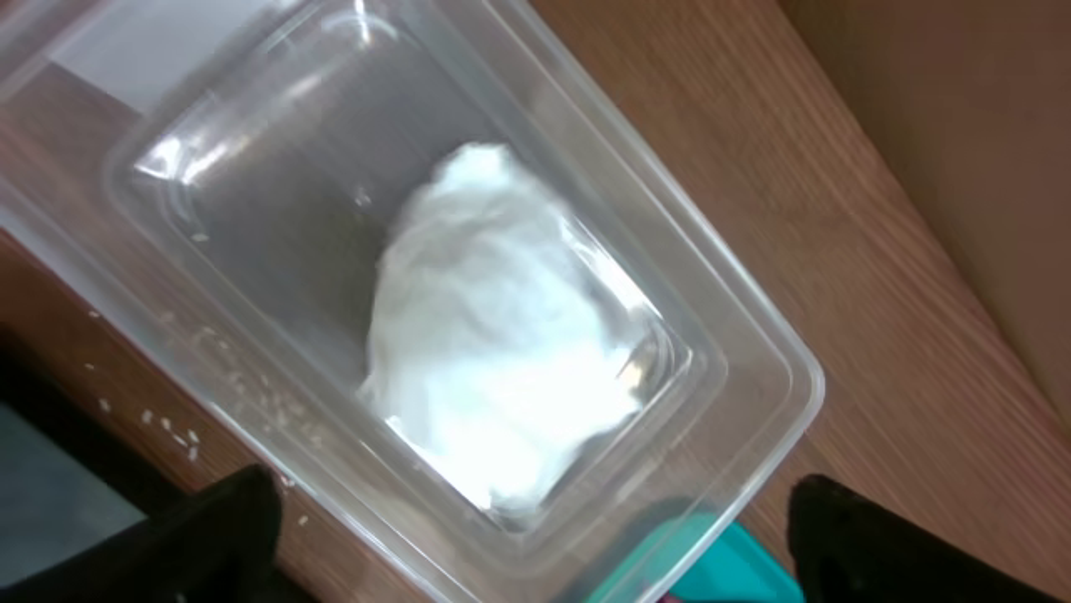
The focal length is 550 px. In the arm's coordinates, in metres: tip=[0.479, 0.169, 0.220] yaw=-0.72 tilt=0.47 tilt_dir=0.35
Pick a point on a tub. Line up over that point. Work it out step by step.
Tub: pixel (757, 342)
Where the gripper would land: (447, 347)
Gap right in the picture: about 0.141 m
Gap up in the picture: about 0.008 m
Picture right, in the arm's axes = (cos(yaw), sin(yaw)) = (cos(-0.72), sin(-0.72)) = (0.752, -0.659)
Picture up, in the arm's axes = (-sin(yaw), cos(yaw)) = (0.659, 0.752)
Move = gap right * picture right + gap up * picture up = 0.141 * (0.752, -0.659) + 0.008 * (0.659, 0.752) = (0.111, -0.087) m
New position = tip + move = (0.479, 0.169) + (0.111, -0.087) = (0.590, 0.082) m
Distance to move = sqrt(0.111^2 + (-0.087)^2) = 0.141 m
Lined up to begin with (within 0.02 m)? 0.141 >= 0.02, so no
